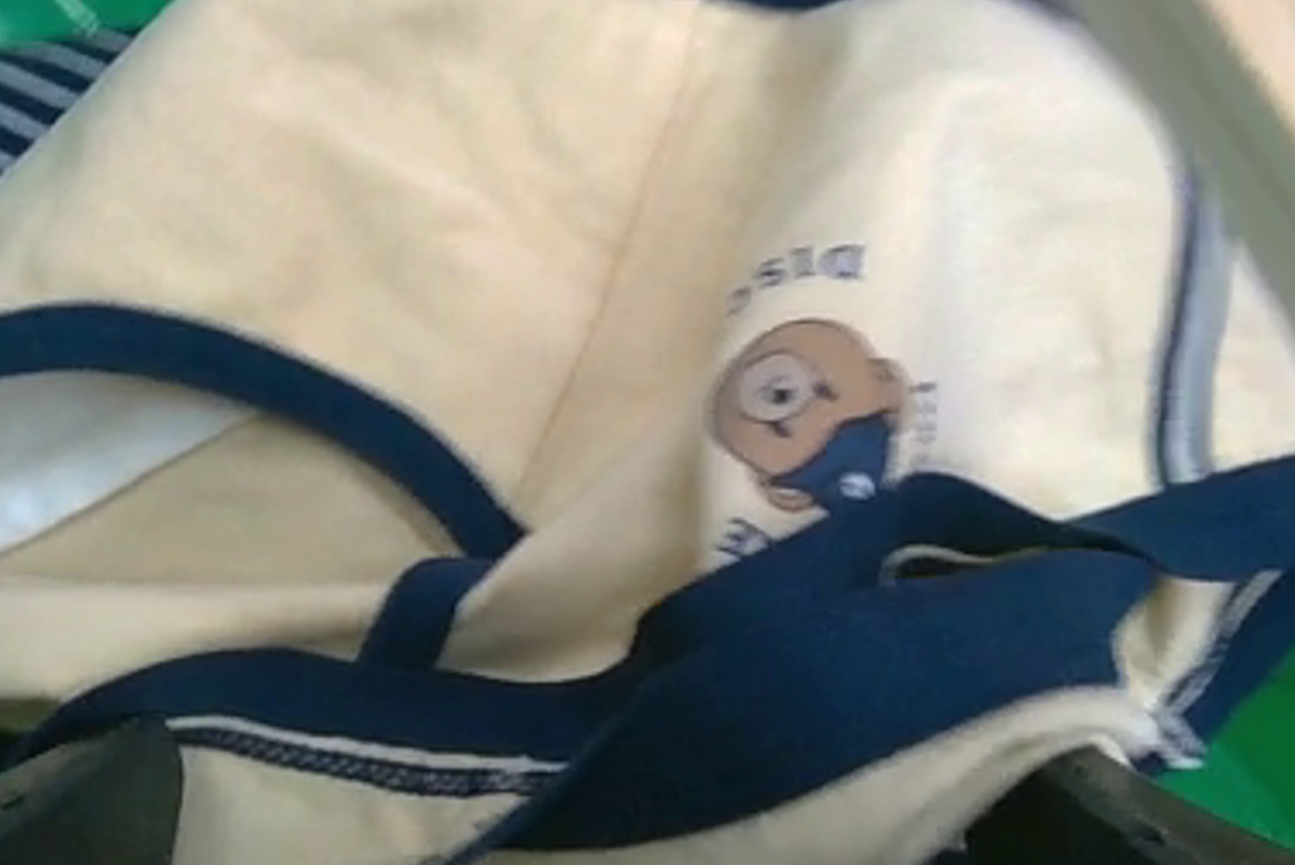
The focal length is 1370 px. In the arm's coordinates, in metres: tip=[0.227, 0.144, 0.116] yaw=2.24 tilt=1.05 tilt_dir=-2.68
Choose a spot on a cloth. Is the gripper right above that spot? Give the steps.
Cloth: pixel (366, 473)
Spot straight below the gripper: (565, 737)
Gap right in the image ≈ -0.021 m
Gap up in the image ≈ 0.030 m
Image right, in the arm's axes = (cos(yaw), sin(yaw)) = (cos(2.24), sin(2.24)) = (-0.620, 0.784)
Image up, in the arm's axes = (-sin(yaw), cos(yaw)) = (-0.784, -0.620)
Move = gap right × image right + gap up × image up = -0.021 × (-0.620, 0.784) + 0.030 × (-0.784, -0.620) = (-0.010, -0.035) m
Target = tip + move = (0.227, 0.144) + (-0.010, -0.035) = (0.217, 0.109) m
Length of the move = √((-0.010)² + (-0.035)²) = 0.036 m
Lined up (within 0.02 m)? 0.036 ≥ 0.02, so no
